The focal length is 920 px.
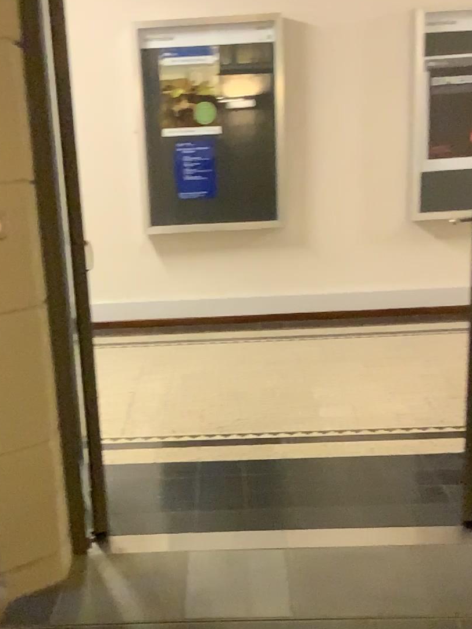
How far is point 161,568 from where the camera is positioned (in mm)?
3088

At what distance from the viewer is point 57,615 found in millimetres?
2789

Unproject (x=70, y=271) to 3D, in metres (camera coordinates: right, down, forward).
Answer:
(-0.56, -0.14, 3.10)

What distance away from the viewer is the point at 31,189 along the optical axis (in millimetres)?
2834

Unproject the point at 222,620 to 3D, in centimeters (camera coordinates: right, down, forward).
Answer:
(-4, 93, 276)

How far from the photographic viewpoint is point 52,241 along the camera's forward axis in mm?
3056

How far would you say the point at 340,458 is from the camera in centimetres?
411

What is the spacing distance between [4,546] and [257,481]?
1315 millimetres

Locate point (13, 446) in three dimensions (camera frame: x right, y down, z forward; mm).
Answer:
(-705, 417, 2882)

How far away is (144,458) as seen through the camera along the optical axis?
4.16 metres

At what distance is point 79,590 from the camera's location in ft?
9.73

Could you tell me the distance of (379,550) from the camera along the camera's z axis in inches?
126

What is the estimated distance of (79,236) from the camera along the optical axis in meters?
3.14
